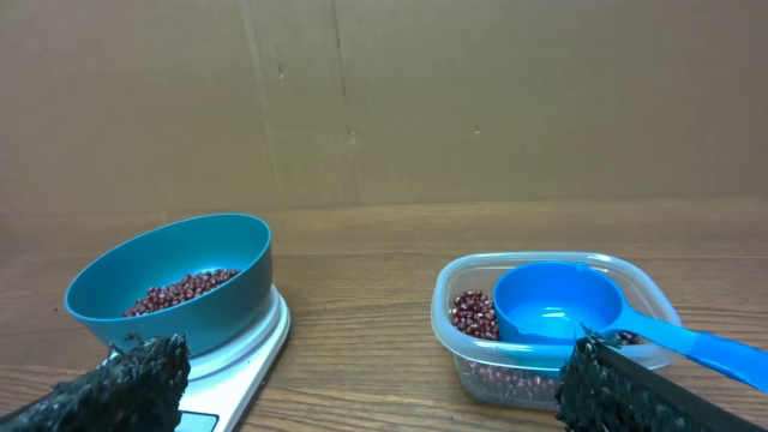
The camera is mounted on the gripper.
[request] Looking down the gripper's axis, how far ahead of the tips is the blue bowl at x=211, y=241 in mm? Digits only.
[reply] 296
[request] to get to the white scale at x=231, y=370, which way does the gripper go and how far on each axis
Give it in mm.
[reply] 124 left, then 178 down, then 164 forward
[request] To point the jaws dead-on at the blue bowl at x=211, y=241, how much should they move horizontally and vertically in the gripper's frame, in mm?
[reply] 185 left, then 130 down
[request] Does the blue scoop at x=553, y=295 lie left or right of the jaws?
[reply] right
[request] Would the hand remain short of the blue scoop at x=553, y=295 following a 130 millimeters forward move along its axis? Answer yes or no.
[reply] yes
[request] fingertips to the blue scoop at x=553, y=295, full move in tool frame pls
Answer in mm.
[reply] 141 right, then 122 down, then 192 forward
